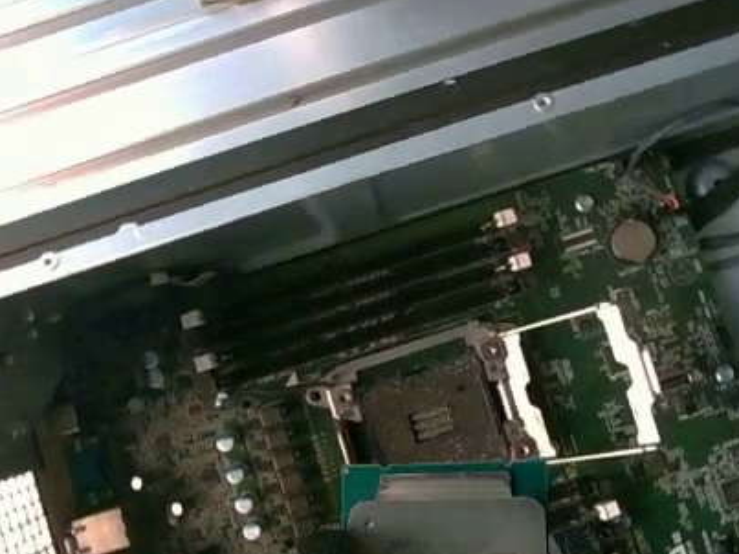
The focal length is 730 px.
Of pixel (446, 415) and pixel (26, 177), which lies nearer to the camera?
Looks like pixel (446, 415).
In this image, which is closer: pixel (468, 268) or pixel (540, 540)?
Pixel (540, 540), it seems.
Find the depth of pixel (420, 2).
I'd say 14.7 inches.
